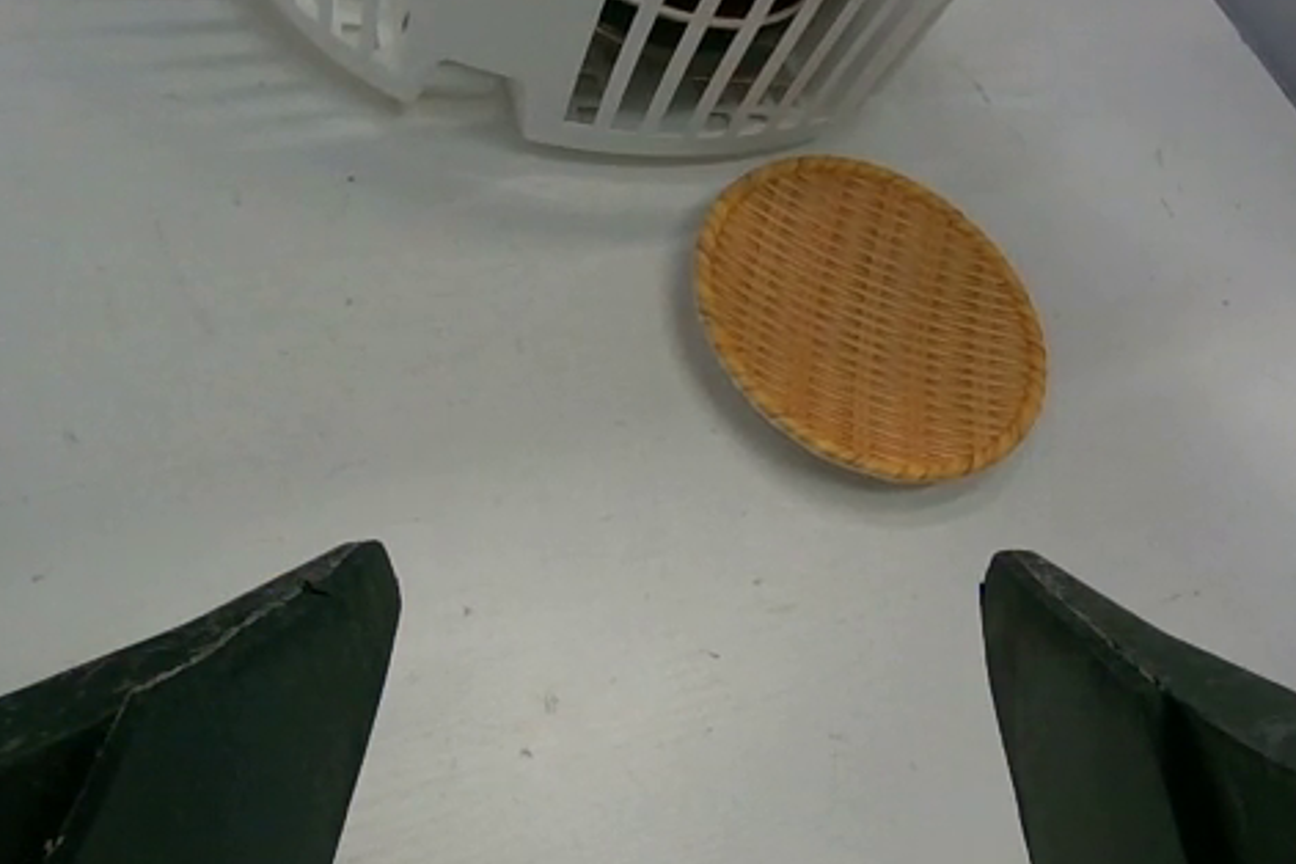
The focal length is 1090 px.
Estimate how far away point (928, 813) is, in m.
0.418
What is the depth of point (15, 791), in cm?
7.2
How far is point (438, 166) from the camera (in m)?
0.484
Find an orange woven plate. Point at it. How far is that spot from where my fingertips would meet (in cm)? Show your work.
Where the fingertips would meet: pixel (682, 572), depth ≈ 14.9 cm
Orange woven plate: pixel (873, 317), depth ≈ 51.8 cm
Forward = object depth - fingertip depth = 51.8 - 14.9 = 36.9 cm
Right of the fingertips ≈ 7.8 cm
Down from the fingertips ≈ -8.0 cm
Total distance = √(forward² + right² + down²) = √(36.9² + 7.8² + (-8.0)²) = 38.6 cm
